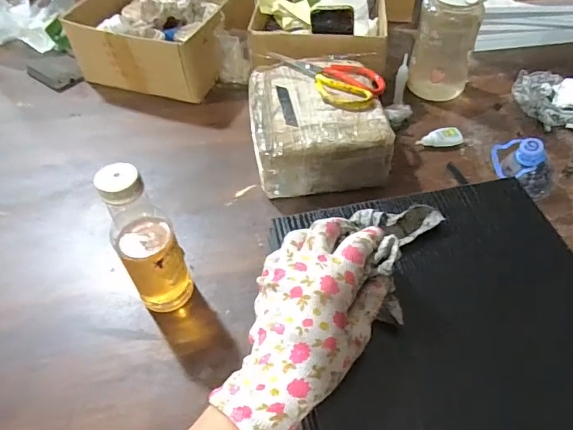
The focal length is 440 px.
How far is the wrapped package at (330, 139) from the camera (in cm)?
71.6
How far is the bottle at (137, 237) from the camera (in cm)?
49.2
